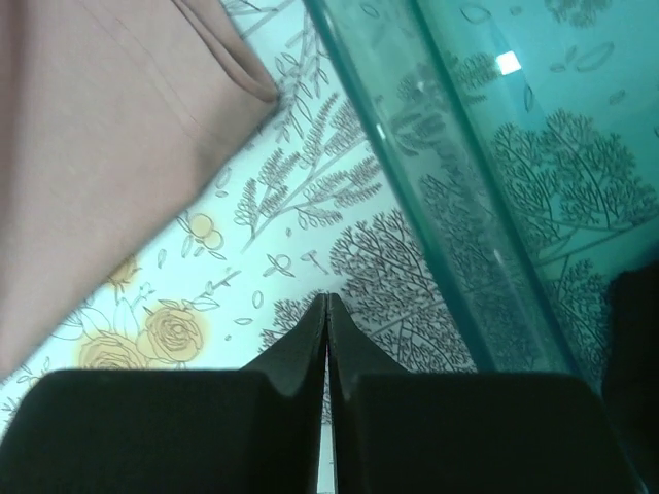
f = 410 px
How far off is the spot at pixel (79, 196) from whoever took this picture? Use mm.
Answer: 170 mm
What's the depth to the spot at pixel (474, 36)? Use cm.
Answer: 12.7 cm
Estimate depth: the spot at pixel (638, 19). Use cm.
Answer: 11.7 cm
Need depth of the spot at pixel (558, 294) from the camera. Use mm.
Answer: 140 mm
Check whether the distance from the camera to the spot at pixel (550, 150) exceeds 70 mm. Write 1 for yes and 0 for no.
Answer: 1
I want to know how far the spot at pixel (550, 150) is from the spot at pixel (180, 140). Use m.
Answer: 0.132 m
